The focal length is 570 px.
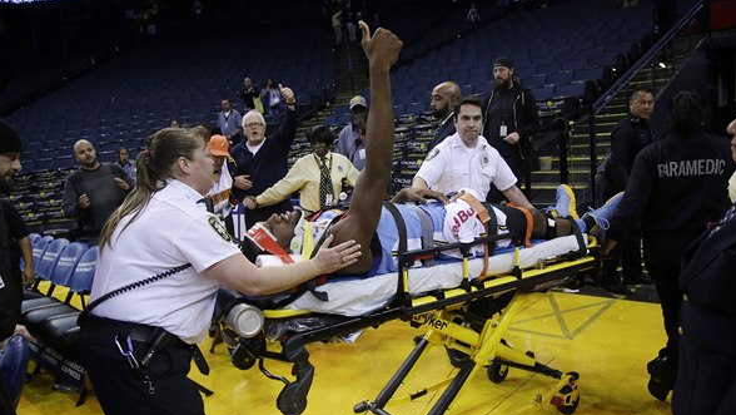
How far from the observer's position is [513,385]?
3653 millimetres

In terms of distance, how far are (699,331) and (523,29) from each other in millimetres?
13762

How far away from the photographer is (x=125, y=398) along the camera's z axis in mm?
1857

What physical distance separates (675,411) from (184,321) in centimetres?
157

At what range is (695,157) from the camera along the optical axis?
122 inches

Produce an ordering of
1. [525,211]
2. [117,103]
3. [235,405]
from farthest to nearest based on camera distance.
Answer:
[117,103] > [235,405] > [525,211]

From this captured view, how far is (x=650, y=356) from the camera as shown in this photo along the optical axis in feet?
12.7

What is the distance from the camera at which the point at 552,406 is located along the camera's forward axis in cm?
332

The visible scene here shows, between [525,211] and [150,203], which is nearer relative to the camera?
[150,203]

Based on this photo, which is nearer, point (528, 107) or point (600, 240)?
point (600, 240)

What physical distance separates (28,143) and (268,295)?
1616cm

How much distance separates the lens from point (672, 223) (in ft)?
10.4

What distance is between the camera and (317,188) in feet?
13.9

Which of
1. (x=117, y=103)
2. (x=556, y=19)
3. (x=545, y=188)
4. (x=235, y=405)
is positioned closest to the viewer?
(x=235, y=405)

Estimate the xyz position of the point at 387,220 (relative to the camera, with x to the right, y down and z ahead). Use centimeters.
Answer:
(9, 6, 254)

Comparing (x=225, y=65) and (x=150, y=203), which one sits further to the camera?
(x=225, y=65)

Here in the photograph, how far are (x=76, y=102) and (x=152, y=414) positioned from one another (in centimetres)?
1866

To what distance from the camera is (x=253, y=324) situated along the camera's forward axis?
208 cm

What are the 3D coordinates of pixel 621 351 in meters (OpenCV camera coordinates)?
(1.80, 1.02, 3.99)

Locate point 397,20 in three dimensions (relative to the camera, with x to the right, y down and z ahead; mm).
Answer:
(1020, -6458, 19682)

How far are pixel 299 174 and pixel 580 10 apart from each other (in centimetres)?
1217

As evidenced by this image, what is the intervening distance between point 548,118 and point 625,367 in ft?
11.7

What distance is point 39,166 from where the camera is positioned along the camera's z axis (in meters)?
13.8
